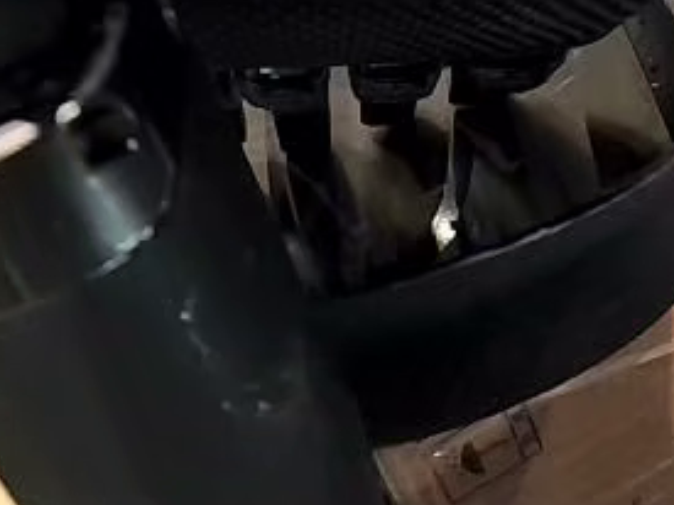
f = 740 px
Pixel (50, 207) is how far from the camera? 5.3 cm
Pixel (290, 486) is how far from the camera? 6.6 cm
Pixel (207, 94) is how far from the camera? 6.4 cm
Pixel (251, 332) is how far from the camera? 6.3 cm
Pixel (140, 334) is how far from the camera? 5.7 cm
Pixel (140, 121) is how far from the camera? 5.6 cm
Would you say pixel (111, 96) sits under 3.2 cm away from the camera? no
